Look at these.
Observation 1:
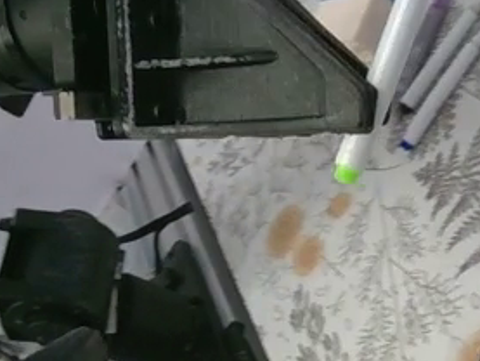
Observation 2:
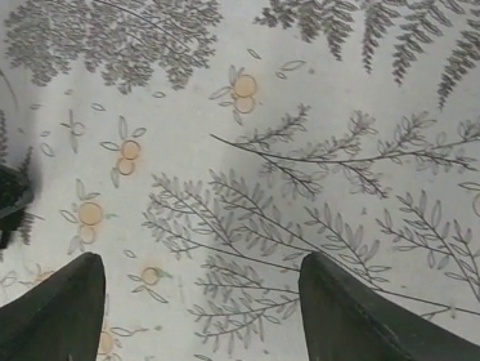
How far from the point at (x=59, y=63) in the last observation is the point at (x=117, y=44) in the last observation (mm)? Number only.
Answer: 34
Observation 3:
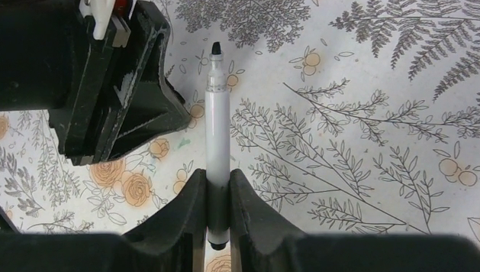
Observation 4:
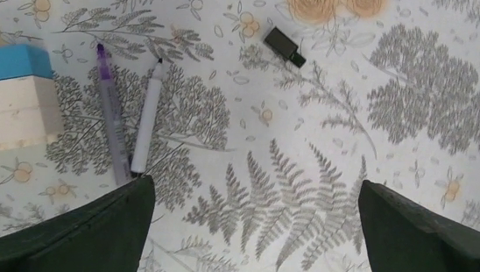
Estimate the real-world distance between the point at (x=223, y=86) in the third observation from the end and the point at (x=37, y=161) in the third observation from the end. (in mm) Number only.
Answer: 104
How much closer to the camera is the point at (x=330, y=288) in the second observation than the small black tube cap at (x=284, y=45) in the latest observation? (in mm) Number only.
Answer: 153
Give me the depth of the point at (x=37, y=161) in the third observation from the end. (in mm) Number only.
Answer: 273
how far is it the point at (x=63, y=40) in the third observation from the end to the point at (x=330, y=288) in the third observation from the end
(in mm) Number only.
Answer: 210
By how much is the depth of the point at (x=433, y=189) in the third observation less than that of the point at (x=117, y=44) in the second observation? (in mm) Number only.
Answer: 71
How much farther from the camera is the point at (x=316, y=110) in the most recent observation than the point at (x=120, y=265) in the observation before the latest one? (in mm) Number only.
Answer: 247
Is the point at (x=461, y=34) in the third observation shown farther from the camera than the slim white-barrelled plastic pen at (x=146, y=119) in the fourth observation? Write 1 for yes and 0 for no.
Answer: 0
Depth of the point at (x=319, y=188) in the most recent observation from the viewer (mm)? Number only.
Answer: 287
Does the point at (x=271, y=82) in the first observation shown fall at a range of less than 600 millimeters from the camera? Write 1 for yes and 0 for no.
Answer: 1
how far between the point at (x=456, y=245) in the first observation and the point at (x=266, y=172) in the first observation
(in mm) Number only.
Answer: 224
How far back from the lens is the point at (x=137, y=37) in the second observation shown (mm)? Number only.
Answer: 258
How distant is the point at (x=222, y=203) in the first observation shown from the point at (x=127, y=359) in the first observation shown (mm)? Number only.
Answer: 157
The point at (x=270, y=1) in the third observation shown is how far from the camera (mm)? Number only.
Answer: 253
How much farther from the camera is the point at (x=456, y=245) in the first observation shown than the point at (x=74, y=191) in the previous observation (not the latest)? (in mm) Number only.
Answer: 88
